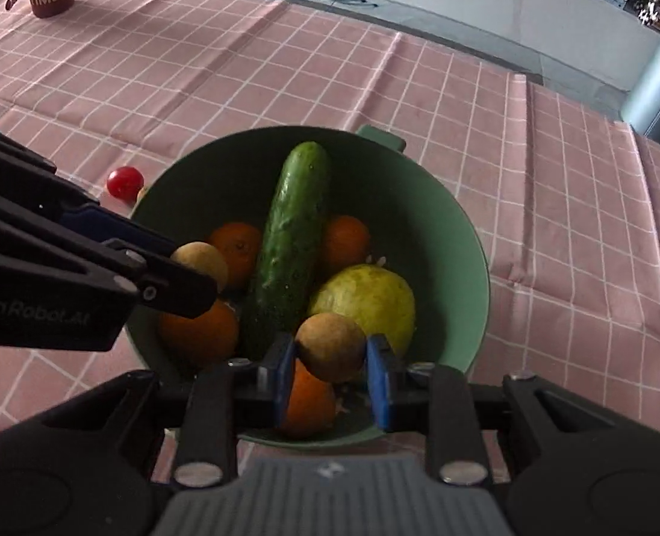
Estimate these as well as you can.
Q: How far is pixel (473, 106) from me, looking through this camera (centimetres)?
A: approximately 45.5 cm
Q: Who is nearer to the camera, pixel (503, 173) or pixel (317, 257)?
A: pixel (317, 257)
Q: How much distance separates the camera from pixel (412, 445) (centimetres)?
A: approximately 25.4 cm
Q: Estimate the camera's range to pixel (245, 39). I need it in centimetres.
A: approximately 47.0 cm
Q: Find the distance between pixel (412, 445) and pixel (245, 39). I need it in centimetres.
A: approximately 45.4 cm
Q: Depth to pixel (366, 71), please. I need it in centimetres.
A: approximately 46.2 cm
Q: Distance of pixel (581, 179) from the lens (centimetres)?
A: approximately 41.4 cm
